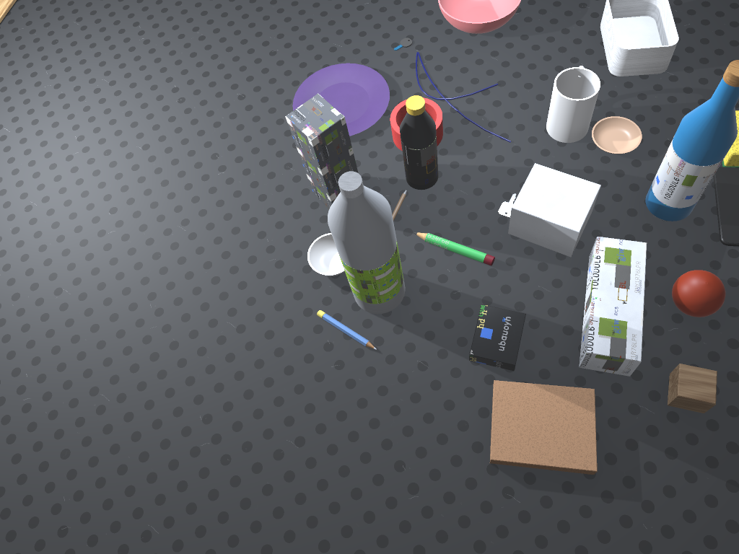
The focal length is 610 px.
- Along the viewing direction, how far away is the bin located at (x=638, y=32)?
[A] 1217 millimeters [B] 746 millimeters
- [A]
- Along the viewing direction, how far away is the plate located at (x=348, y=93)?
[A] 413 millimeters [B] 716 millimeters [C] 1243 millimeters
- [C]
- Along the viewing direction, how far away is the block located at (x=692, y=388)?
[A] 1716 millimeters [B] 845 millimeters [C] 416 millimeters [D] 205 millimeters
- [B]
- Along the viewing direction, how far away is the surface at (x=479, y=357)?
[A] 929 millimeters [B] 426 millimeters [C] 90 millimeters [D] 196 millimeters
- [A]
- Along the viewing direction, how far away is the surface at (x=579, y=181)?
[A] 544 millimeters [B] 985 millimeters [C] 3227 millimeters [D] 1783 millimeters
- [B]
